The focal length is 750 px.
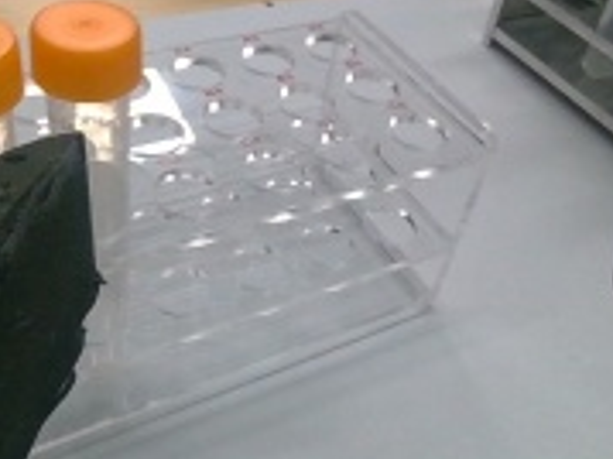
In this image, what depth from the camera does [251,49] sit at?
234 millimetres

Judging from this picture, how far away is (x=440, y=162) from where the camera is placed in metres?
0.208

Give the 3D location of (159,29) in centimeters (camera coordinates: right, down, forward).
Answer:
(-7.5, -10.1, 36.7)

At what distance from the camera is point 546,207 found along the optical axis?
0.311 m

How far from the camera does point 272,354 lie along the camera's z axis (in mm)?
237

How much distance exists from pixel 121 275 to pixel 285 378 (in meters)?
0.078

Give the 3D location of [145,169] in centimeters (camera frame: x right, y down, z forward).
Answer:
(-4.1, -1.5, 18.8)

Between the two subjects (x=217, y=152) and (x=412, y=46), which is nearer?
(x=217, y=152)

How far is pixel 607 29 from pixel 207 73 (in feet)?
0.673

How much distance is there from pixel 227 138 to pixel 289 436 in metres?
0.087

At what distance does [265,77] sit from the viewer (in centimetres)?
22.4

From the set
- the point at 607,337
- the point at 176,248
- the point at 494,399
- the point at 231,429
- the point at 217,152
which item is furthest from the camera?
the point at 607,337

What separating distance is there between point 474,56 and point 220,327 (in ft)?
0.797

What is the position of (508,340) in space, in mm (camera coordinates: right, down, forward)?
(68, 37, 257)

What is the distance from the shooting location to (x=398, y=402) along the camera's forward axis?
0.233 metres

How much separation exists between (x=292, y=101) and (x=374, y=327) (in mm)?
83

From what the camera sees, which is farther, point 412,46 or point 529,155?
point 412,46

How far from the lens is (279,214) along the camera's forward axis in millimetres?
187

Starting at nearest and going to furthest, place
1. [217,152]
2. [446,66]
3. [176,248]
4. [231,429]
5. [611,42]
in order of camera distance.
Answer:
[176,248]
[217,152]
[231,429]
[611,42]
[446,66]

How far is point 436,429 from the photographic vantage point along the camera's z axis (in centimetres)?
22.8

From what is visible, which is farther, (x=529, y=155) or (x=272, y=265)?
(x=529, y=155)

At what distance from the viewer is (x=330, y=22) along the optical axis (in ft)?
0.827

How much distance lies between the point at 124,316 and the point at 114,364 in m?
0.023
